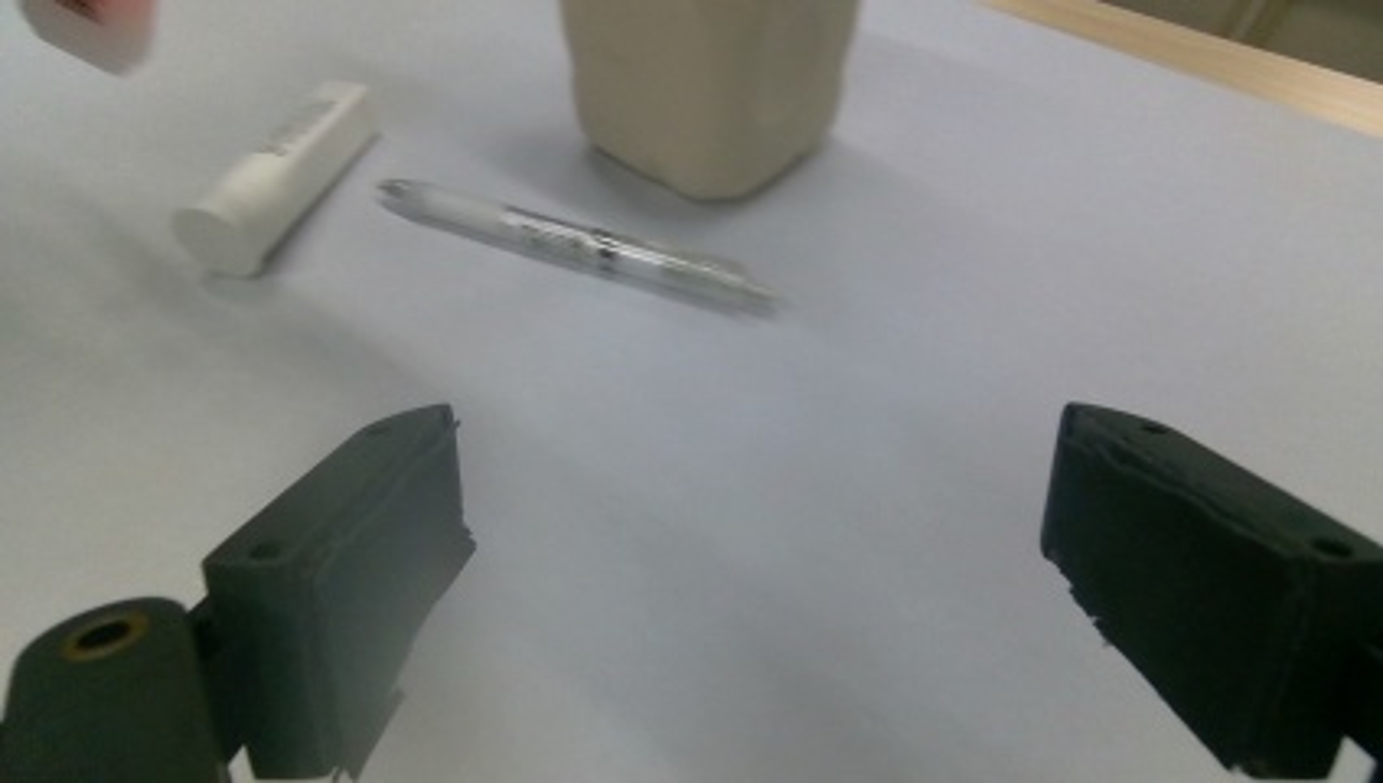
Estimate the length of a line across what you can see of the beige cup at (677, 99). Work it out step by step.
Actual size ≈ 9.2 cm
Opposite edges: (575, 99), (836, 99)
Apparent size = 836 - 575 = 261 px
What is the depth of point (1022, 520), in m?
0.176
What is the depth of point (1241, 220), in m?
0.250
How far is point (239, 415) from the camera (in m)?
0.195
